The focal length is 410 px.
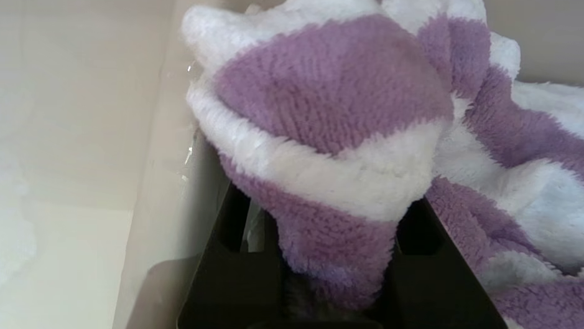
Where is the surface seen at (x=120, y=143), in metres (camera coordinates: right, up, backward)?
(-0.080, 0.010, -0.184)

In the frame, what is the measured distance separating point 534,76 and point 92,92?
221 mm

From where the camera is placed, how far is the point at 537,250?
0.156 meters

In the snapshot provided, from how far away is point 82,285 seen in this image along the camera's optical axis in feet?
0.556

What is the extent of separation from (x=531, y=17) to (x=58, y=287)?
0.238 meters

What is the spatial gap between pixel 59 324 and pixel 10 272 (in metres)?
0.034

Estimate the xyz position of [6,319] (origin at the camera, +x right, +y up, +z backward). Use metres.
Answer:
(-0.122, -0.066, -0.169)

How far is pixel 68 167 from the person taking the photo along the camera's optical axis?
0.184 metres

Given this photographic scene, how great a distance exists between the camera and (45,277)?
172 mm

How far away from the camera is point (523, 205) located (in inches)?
6.04

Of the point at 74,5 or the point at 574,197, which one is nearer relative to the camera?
the point at 574,197

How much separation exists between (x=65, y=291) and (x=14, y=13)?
5.97 inches

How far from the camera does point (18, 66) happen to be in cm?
20.1

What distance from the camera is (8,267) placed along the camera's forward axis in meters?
0.174

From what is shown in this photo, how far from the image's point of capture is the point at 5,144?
190 mm

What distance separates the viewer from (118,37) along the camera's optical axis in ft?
0.653

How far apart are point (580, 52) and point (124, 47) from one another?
0.220m

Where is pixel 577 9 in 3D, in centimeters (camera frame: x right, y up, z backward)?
(12.3, 6.7, -17.6)

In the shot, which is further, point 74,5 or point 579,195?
point 74,5

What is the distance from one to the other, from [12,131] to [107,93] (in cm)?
5.1
